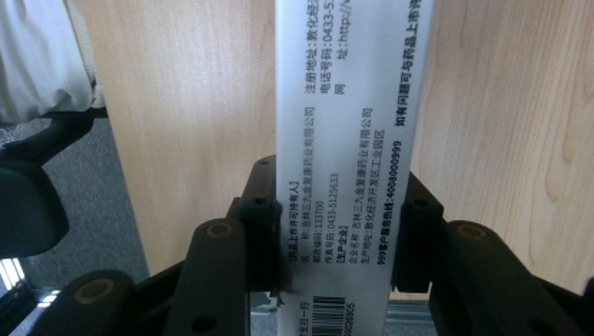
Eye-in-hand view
Can you tell how far pixel (25, 22) is from the camera in cm?
Answer:
24
How far from the box at (347, 102) is pixel (23, 50) in cm?
Answer:
30
